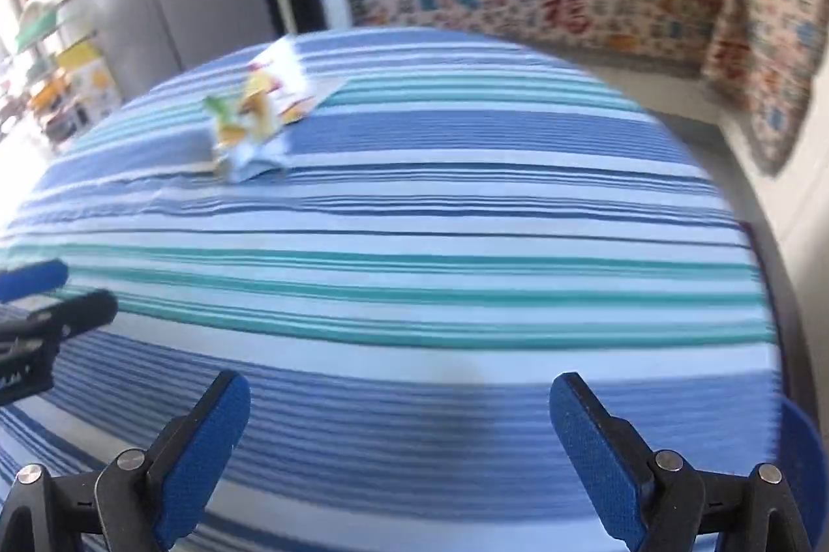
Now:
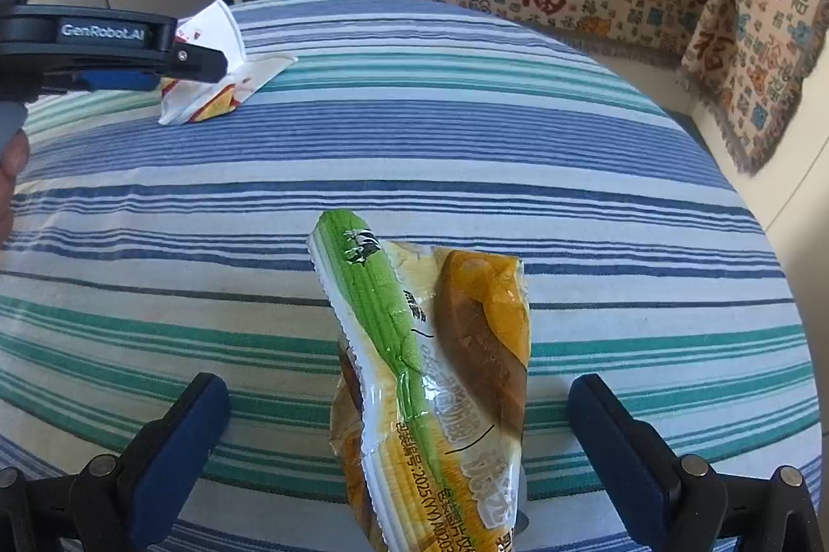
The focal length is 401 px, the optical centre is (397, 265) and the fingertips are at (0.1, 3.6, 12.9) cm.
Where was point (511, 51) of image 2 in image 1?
[514, 71]
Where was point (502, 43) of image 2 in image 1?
[508, 66]
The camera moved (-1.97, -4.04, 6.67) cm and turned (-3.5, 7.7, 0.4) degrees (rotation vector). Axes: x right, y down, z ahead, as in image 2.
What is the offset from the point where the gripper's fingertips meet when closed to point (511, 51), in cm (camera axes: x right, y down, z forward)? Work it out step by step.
Match in image 1: (514, 71)
Lens distortion: large, but it mostly cancels out here
Without the rotation = (514, 71) rotated by (3.5, -7.7, -0.4) degrees = (459, 46)
Disparity in x = 459 − 511 = -52 px
Pixels from centre = 459 − 397 = 62 px
Depth = (focal length × move right − pixels from centre × move ahead) / disparity = (401 × (-1.97) − 62 × 6.67) / (-52) = (-789.97 − 413.54) / (-52) = -1203.51 / (-52) = 23.1 cm
Right of the camera ≈ 7.6 cm
Down from the camera ≈ -14.2 cm
From the fingertips = (right, down, depth) − fingertips = (7.6, -14.2, 23.1) − (0.1, 3.6, 12.9) = (7.5, -17.8, 10.2) cm
Between the fingers? no
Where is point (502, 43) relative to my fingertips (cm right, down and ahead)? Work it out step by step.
Match in image 1: (508, 66)
Lens distortion: large, but it mostly cancels out here
Without the rotation = (508, 66) rotated by (3.5, -7.7, -0.4) degrees = (453, 40)
Disparity in x = 453 − 502 = -49 px
Pixels from centre = 453 − 397 = 56 px
Depth = (focal length × move right − pixels from centre × move ahead) / disparity = (401 × (-1.97) − 56 × 6.67) / (-49) = (-789.97 − 373.52) / (-49) = -1163.49 / (-49) = 23.7 cm
Right of the camera ≈ 7.2 cm
Down from the camera ≈ -15.1 cm
From the fingertips = (right, down, depth) − fingertips = (7.2, -15.1, 23.7) − (0.1, 3.6, 12.9) = (7.1, -18.7, 10.8) cm
Between the fingers? no
